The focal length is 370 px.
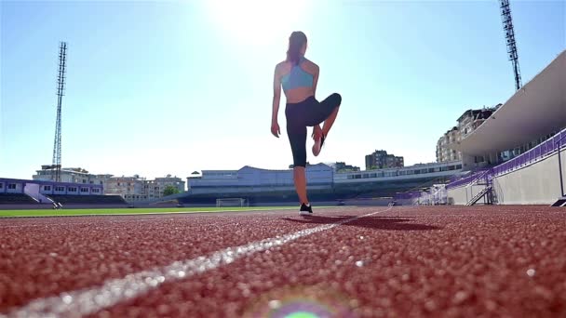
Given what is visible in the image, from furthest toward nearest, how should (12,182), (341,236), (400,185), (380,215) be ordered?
(400,185), (12,182), (380,215), (341,236)

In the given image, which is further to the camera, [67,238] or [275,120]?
[275,120]

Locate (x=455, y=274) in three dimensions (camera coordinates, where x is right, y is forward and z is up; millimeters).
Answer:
(516, 1116, -347)

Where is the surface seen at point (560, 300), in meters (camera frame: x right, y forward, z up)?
(0.59, 0.80, -0.30)

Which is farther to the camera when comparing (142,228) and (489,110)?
(489,110)

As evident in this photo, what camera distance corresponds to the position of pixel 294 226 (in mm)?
3410

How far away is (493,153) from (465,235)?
4741cm

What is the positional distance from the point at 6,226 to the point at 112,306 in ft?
17.8

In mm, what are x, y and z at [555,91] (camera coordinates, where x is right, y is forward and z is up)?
(15431, 21156, 3825)

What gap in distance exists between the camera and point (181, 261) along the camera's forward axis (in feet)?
4.76

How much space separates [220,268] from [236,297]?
15.9 inches

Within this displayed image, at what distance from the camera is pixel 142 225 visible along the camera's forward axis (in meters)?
4.28

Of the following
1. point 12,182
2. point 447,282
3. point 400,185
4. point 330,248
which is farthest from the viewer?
point 400,185

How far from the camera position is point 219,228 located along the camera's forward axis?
11.3ft

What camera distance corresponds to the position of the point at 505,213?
6.53 meters

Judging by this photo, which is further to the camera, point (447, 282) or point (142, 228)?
point (142, 228)

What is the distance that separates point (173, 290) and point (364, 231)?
1.95m

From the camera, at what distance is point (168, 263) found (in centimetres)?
141

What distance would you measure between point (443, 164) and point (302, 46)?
7340 centimetres

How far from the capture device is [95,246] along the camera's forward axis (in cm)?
202

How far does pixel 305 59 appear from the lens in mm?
6031

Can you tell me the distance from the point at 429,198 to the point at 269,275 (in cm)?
4045

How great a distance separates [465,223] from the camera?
3.52 m
